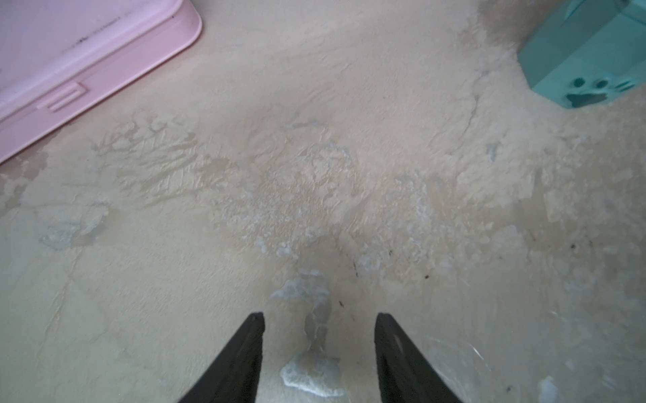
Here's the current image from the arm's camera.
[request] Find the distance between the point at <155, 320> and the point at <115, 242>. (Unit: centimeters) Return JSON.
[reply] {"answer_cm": 5.3}
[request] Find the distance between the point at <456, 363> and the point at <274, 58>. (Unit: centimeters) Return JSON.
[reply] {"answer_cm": 20.6}
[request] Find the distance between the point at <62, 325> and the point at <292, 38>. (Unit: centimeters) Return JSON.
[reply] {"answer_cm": 22.4}
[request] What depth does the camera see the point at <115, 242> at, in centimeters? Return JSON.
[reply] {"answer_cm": 14.1}
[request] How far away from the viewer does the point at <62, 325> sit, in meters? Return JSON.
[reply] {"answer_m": 0.131}
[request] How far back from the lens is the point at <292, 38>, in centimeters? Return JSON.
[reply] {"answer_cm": 16.6}
